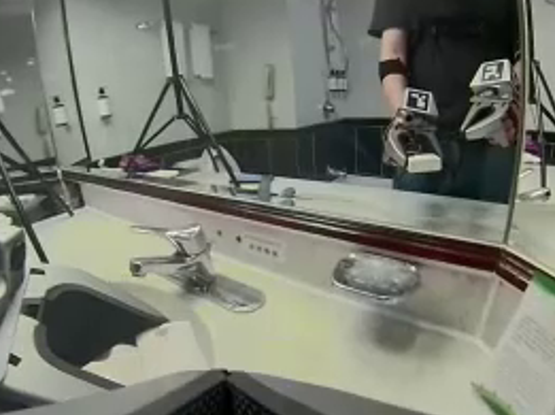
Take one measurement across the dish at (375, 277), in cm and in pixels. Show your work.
Real span ≈ 11.0 cm
Edges: (332, 269), (417, 288)
Apparent span = √((417 - 332)² + (288 - 269)²) = 87 px
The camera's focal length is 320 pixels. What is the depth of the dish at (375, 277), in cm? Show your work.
Depth = focal length × real span / apparent span = 320 × 11.0 / 87 = 40.5 cm
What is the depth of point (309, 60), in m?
2.114
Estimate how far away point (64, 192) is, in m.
1.120
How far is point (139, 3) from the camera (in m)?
1.668
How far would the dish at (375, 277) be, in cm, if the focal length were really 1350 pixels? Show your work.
Depth = focal length × real span / apparent span = 1350 × 11.0 / 87 = 170.7 cm
